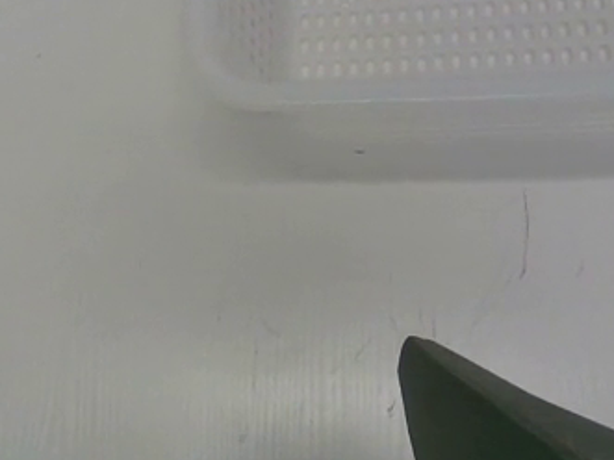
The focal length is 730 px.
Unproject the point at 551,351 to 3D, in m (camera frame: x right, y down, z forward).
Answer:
(0.122, 0.062, 0.385)

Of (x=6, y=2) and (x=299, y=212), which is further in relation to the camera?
(x=6, y=2)

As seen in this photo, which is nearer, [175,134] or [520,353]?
[520,353]

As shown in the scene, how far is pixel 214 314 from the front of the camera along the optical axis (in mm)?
399

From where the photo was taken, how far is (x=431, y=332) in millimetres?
391

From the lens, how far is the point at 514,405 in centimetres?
10.4

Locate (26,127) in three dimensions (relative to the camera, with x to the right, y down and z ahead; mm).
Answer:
(-176, -65, 437)

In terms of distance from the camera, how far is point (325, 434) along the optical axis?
38.0 centimetres

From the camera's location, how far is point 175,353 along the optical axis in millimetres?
395

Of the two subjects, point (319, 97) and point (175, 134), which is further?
point (175, 134)

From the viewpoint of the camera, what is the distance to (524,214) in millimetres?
405

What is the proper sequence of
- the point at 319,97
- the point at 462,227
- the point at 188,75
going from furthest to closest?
the point at 188,75, the point at 462,227, the point at 319,97

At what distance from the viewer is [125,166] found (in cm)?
42.6

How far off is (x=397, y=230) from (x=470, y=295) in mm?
51

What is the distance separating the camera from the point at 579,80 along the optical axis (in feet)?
1.048

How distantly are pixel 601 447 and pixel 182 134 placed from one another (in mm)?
365

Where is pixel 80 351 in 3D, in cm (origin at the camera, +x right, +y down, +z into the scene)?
(-12.9, 6.9, 39.8)

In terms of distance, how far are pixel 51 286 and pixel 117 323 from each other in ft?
0.157

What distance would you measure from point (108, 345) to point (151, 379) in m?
0.032

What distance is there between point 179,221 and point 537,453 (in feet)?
1.122

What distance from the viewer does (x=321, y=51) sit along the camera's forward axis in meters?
0.434

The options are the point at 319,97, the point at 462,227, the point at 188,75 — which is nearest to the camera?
the point at 319,97

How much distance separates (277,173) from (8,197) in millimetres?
166
